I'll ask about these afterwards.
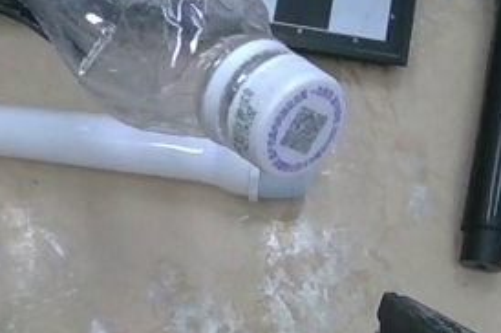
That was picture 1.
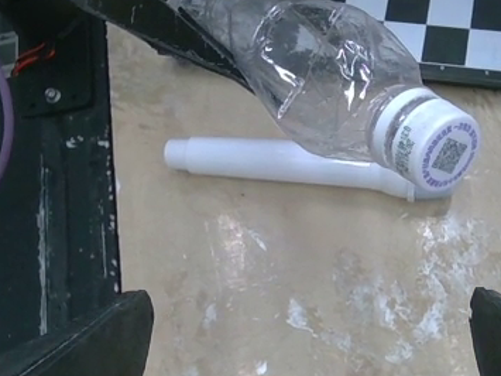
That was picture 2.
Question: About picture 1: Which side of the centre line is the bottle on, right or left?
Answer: left

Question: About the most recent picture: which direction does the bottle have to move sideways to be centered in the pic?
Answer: left

